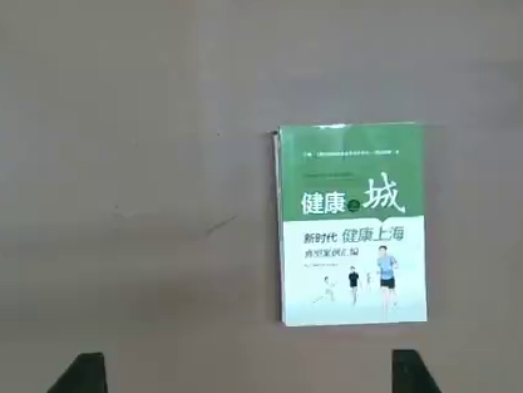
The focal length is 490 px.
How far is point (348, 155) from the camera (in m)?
0.576
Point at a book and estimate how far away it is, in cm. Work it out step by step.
Pixel: (349, 180)
Edges: (348, 124), (353, 322)
Size in the image = √((353 - 348)² + (322 - 124)²) = 198 px
True size ≈ 23.7 cm
Distance from the camera = focal length × true size / size in the image = 490 × 23.7 / 198 = 58.7 cm
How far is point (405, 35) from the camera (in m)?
0.623
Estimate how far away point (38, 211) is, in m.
0.602
